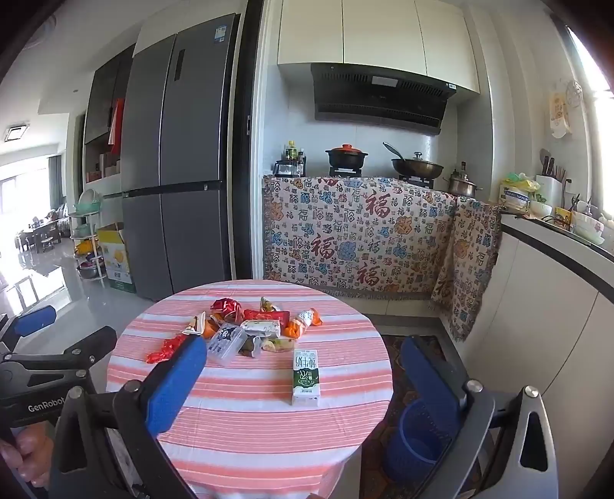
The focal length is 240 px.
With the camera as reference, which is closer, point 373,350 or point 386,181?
point 373,350

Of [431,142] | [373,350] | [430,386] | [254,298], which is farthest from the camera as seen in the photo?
[431,142]

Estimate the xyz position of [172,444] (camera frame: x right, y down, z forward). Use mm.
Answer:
(-196, 268, 229)

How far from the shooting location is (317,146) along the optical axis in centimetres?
159.8

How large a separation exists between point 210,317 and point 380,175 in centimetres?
155.7

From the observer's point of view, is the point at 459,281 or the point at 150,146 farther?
the point at 150,146

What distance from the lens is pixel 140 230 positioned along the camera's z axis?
1281mm

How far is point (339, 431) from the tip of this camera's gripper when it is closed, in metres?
0.279

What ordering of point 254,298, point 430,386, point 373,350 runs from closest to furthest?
1. point 430,386
2. point 373,350
3. point 254,298

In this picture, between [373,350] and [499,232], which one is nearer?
[373,350]

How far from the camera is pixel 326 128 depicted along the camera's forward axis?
1539mm

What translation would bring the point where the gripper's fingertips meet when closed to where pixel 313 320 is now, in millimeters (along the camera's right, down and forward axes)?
(19, 104, 437)

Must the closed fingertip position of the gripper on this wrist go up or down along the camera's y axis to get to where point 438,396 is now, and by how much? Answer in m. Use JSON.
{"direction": "down", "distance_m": 0.020}

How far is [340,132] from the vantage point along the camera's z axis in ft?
5.053

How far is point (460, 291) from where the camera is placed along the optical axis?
90.2cm

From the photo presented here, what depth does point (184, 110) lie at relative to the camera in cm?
97.6

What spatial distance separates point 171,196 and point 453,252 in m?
1.531

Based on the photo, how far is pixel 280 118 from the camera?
130.2cm

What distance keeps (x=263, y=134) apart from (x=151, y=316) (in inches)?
36.80

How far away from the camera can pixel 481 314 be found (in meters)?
0.768

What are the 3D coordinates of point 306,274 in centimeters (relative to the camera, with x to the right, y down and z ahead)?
(0.6, 5.6, 119.5)

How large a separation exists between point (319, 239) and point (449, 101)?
158.0 centimetres

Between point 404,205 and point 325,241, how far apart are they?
16.53 inches

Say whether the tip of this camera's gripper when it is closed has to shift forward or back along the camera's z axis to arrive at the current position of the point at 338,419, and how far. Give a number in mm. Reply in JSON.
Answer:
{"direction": "forward", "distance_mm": 185}

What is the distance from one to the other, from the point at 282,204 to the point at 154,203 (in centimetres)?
82.1

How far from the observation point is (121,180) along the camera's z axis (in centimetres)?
120.4

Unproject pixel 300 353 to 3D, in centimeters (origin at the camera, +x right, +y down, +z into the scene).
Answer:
(-0.9, 17.5, 43.4)
